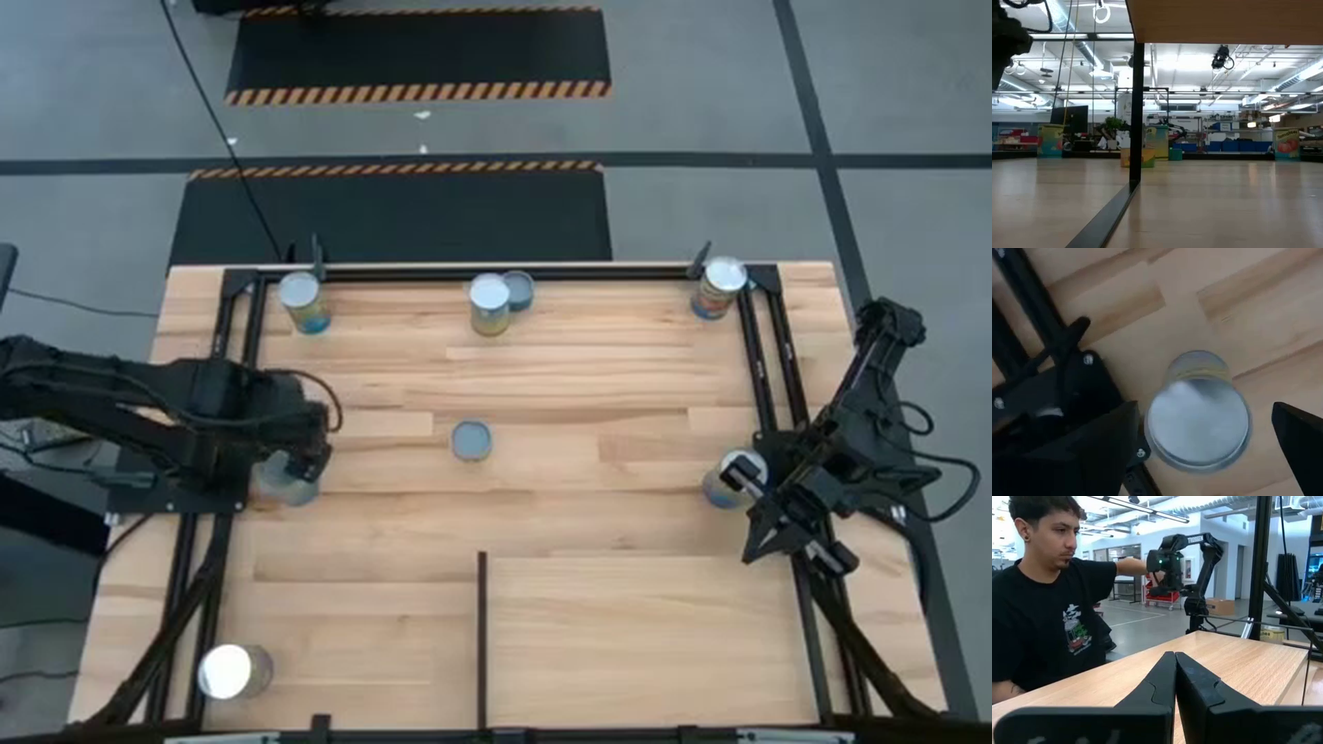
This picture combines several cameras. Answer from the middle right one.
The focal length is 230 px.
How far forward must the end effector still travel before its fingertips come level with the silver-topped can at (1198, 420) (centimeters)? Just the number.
2.4
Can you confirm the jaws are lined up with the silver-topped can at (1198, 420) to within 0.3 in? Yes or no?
No.
